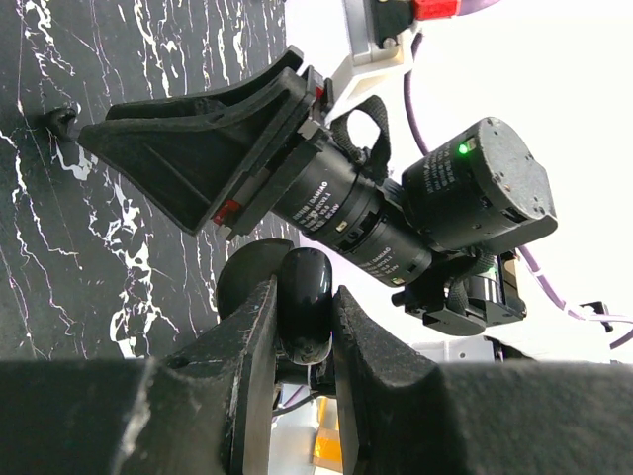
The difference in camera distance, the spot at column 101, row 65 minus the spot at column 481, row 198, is sixty-five millimetres.
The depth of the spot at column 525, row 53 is six hundred thirty-seven millimetres.
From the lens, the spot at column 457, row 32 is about six hundred fifty millimetres away.
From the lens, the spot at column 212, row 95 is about two hundred twenty millimetres away.
